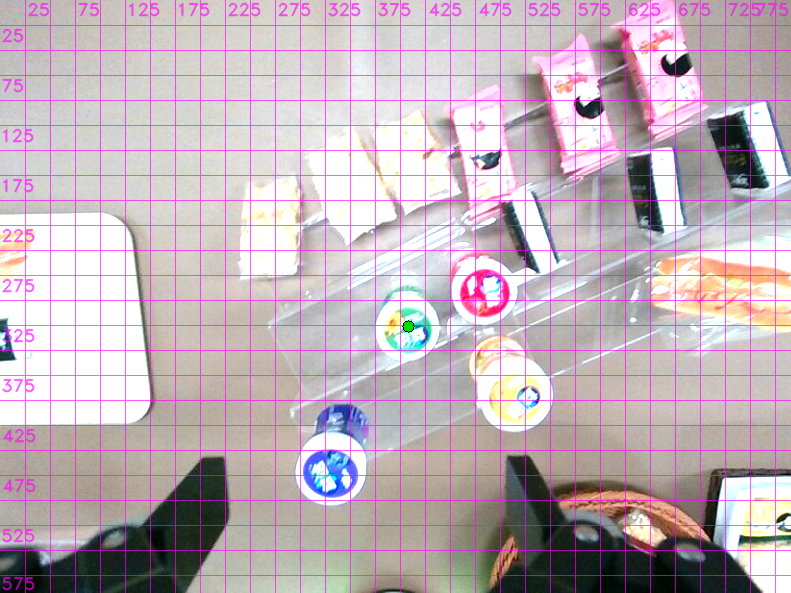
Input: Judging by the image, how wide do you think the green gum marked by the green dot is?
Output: Maybe 5.5 centimeters.
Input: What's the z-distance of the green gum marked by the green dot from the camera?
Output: I'd estimate 42.0 centimeters.
